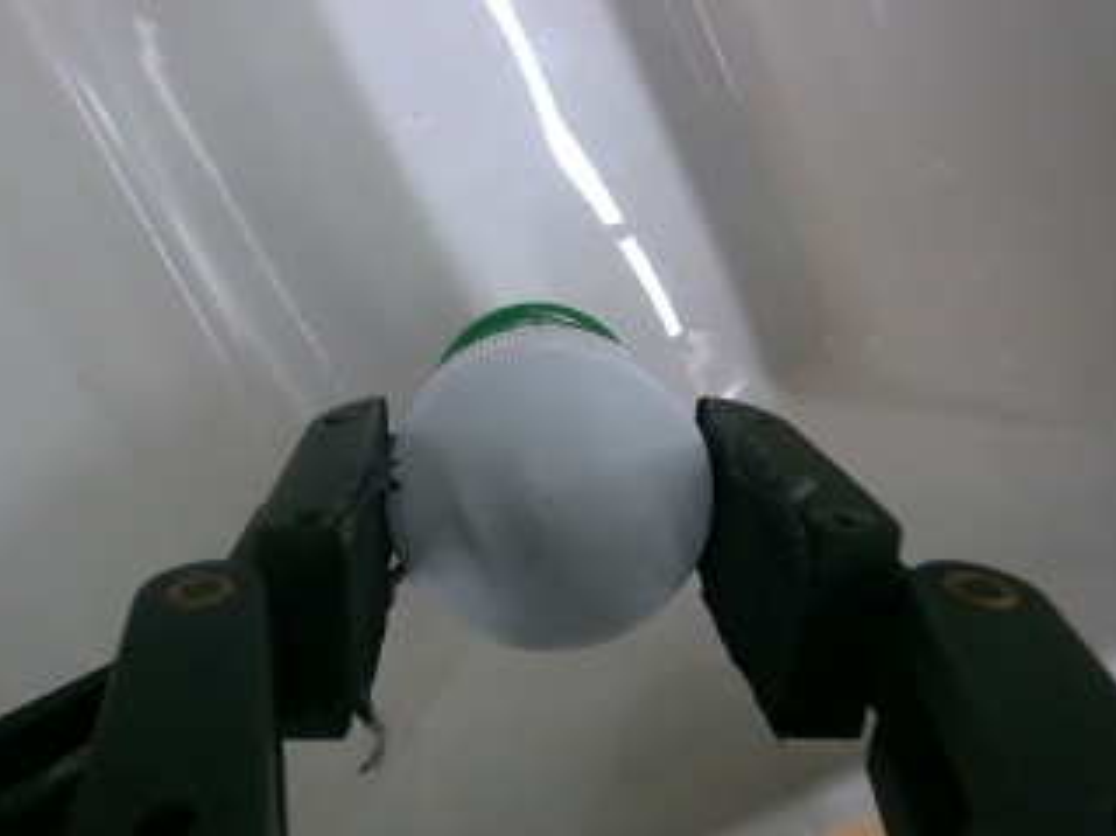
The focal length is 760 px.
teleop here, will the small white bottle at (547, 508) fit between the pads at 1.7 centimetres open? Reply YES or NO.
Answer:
NO
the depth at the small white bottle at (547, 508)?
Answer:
approx. 9.1 centimetres
